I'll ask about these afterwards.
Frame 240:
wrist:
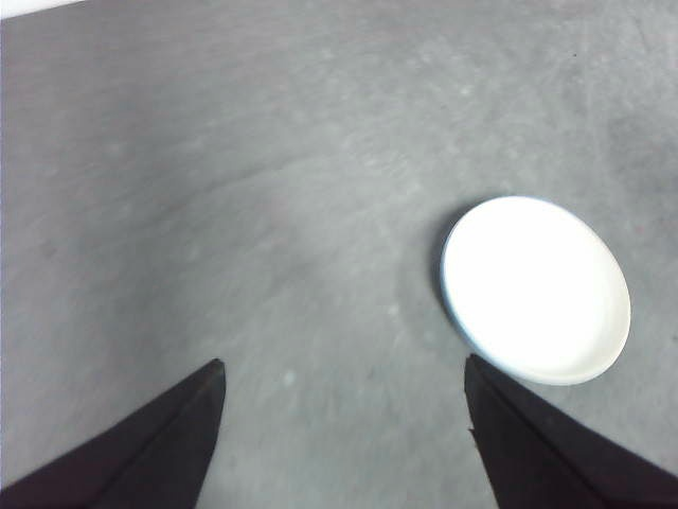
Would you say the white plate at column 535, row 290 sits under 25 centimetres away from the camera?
No
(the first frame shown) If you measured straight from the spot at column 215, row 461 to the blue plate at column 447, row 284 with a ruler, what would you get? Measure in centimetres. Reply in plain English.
27.1 centimetres
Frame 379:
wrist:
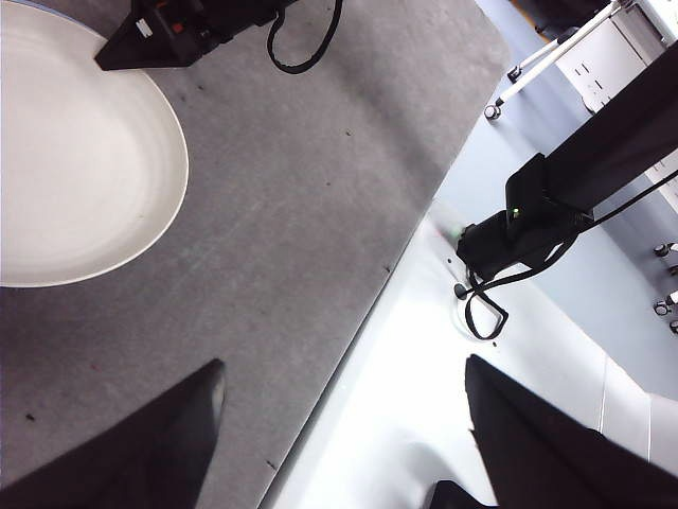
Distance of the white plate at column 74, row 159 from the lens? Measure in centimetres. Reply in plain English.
The white plate at column 74, row 159 sits about 34.2 centimetres away.
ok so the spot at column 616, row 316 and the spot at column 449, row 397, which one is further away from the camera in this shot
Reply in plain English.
My answer is the spot at column 616, row 316.
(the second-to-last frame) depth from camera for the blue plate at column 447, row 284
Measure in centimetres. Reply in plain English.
Depth: 48.9 centimetres.
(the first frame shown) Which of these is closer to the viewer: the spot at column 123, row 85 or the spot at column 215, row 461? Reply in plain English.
The nearer one is the spot at column 215, row 461.
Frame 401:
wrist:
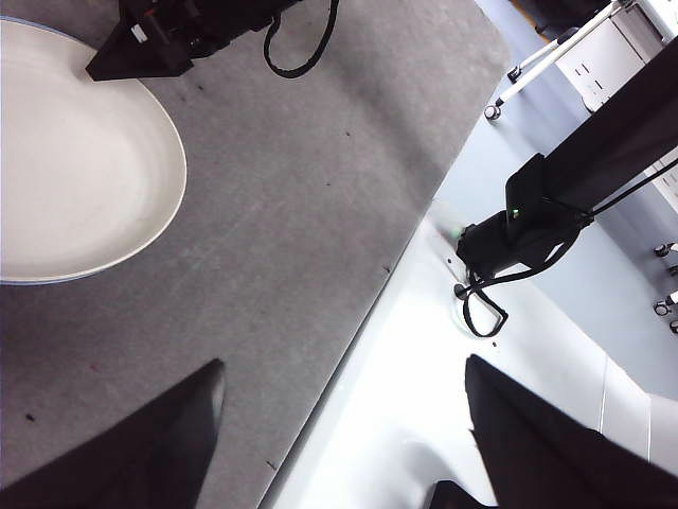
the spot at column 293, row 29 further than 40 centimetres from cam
Yes
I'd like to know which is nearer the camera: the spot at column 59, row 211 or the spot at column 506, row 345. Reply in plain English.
I'd say the spot at column 59, row 211.
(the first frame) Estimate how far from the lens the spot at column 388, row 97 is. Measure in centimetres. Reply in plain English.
58.8 centimetres.
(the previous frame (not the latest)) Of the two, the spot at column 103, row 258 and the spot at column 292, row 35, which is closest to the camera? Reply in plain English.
The spot at column 103, row 258 is closest.
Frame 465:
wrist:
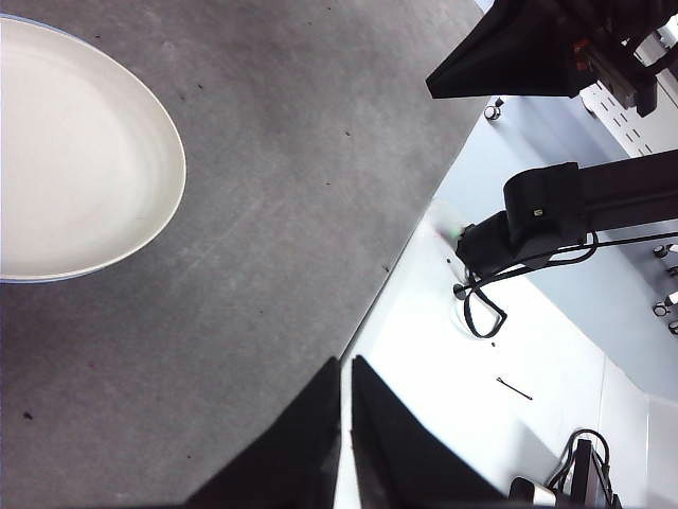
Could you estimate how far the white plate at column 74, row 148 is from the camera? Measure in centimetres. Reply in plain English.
It's 34.4 centimetres away.
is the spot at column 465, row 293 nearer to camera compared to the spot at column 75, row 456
No
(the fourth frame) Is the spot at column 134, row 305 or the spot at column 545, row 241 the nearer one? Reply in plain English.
The spot at column 134, row 305, by the look of it.
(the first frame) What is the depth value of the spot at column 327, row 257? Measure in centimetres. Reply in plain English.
Its depth is about 49.9 centimetres.
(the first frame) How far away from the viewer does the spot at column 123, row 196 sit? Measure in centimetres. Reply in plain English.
That's 48.6 centimetres.
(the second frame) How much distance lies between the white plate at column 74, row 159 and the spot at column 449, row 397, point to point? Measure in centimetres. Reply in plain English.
roughly 38.3 centimetres
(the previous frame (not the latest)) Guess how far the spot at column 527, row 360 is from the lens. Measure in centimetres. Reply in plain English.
56.5 centimetres, roughly.
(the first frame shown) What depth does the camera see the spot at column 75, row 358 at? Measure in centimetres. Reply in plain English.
About 42.6 centimetres.
